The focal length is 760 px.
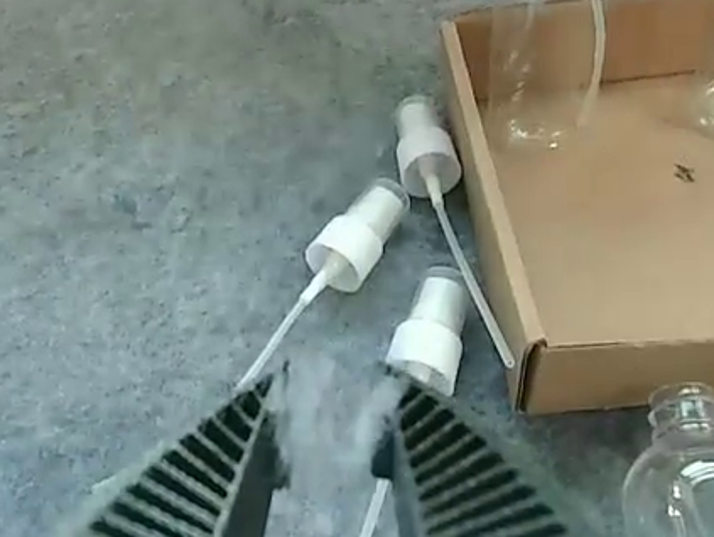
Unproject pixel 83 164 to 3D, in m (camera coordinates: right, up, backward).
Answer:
(-0.118, 0.045, -0.325)

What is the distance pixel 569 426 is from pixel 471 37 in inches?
6.05

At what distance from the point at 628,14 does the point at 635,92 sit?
0.111 feet

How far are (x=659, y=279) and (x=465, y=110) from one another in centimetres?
8.8

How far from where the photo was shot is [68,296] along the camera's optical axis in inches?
11.12

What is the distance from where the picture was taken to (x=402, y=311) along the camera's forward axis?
0.27 metres

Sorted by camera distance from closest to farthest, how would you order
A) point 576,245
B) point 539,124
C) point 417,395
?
point 417,395, point 576,245, point 539,124

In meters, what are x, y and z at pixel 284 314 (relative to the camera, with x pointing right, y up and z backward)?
(-0.026, -0.017, -0.271)

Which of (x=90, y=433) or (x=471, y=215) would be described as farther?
(x=471, y=215)

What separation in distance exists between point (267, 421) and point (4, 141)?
273mm

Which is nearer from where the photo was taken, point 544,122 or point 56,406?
point 56,406

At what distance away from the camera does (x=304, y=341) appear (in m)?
0.26

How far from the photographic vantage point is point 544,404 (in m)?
0.23

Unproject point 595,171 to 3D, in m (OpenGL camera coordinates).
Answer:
(0.092, 0.037, -0.300)

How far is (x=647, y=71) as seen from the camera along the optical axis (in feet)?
1.06

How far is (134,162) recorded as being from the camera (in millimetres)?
323

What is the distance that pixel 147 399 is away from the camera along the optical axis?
254mm

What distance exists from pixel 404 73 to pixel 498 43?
2.24 inches

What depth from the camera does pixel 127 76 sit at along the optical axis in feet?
1.18

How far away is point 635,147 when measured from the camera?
12.03 inches

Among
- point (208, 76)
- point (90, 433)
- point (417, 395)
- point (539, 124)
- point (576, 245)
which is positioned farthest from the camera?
point (208, 76)

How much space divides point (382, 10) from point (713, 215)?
183 mm
